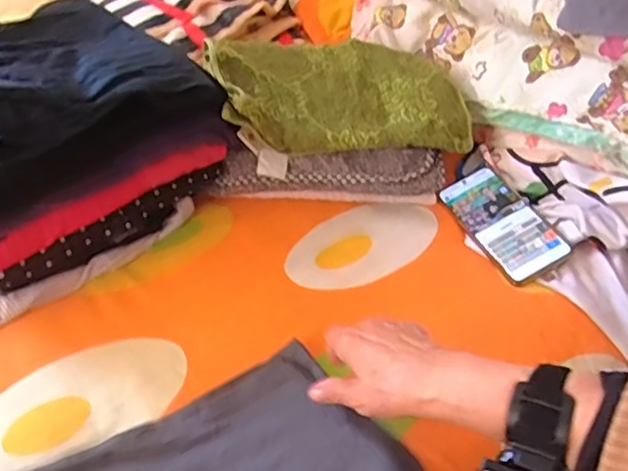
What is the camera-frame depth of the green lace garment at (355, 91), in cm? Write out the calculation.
Opposite edges: (222, 109), (468, 109)
Physical size parallel to the image plane ≈ 29.8 cm
Apparent size = 468 − 222 = 246 px
Focal length ≈ 610 px
Depth = focal length × physical size ÷ apparent size = 610 × 29.8 ÷ 246 = 73.9 cm
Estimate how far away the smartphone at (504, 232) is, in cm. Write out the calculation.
Opposite edges: (463, 177), (548, 270)
Physical size parallel to the image plane ≈ 14.6 cm
Apparent size = √((548 − 463)² + (270 − 177)²) = 126 px
Depth = focal length × physical size ÷ apparent size = 610 × 14.6 ÷ 126 = 70.7 cm
